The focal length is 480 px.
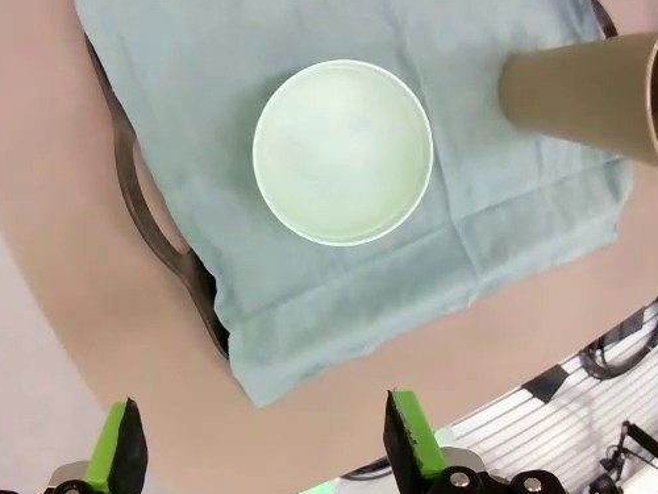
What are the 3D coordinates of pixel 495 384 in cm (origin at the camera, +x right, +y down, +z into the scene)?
(16.8, 13.5, 44.6)

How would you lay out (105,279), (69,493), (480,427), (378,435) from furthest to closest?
(480,427)
(378,435)
(105,279)
(69,493)

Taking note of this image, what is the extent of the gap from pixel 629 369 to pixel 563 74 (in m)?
0.671

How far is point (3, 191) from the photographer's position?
286mm

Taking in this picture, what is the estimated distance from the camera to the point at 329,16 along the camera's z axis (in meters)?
0.312

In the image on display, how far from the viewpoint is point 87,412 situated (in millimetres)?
1234

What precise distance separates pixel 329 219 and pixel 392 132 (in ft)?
0.232

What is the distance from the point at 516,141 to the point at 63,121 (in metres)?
0.350

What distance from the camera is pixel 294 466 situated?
40.9cm

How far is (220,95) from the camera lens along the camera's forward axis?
1.007 feet

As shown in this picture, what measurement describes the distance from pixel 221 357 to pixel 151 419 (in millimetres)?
84

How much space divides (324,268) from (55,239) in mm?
201

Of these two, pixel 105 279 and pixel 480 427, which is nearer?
pixel 105 279

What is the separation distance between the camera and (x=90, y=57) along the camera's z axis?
28.0 cm

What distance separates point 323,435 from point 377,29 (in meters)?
0.340

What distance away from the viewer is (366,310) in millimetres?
360

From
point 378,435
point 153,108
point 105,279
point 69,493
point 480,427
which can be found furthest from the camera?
point 480,427

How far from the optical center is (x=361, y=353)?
15.39 inches

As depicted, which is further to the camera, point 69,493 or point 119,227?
point 119,227

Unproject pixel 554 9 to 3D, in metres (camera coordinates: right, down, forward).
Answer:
(0.200, -0.209, 0.353)

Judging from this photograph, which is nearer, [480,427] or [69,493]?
[69,493]

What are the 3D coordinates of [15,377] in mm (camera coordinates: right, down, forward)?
(-912, 370, 1144)

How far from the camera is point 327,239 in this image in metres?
0.298
